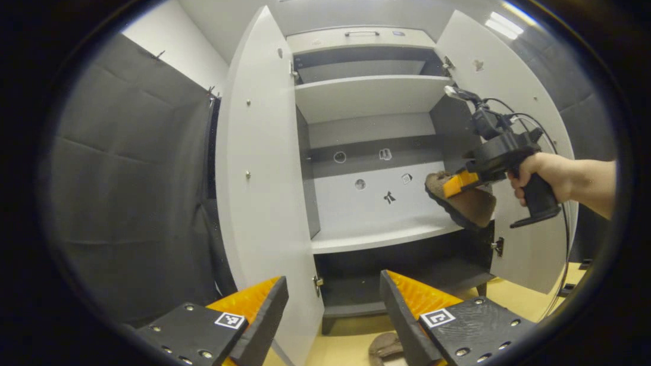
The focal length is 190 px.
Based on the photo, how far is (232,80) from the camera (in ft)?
0.57

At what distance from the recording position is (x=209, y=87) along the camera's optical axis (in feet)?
3.63

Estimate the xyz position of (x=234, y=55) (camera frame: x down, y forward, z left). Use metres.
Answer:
(-0.201, 0.184, 0.127)

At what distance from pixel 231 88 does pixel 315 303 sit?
0.46 m

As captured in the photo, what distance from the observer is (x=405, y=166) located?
67.4 centimetres

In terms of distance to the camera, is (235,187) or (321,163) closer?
(235,187)

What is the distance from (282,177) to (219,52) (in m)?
2.60

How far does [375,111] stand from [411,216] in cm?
47.6

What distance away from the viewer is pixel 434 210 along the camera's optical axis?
0.64 metres

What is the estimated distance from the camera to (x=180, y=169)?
0.81 m

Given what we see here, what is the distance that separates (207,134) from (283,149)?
1.05 metres

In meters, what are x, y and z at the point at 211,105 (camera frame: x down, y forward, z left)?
(-0.651, 1.112, 0.843)

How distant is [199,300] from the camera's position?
0.65m

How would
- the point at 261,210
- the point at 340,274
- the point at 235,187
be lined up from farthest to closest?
the point at 340,274 > the point at 261,210 > the point at 235,187

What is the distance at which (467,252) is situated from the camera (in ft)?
1.58

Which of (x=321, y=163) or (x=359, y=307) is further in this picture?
(x=321, y=163)

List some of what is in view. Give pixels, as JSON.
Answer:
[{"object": "shoe", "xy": [470, 206]}]

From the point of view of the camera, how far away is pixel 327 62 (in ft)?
1.82
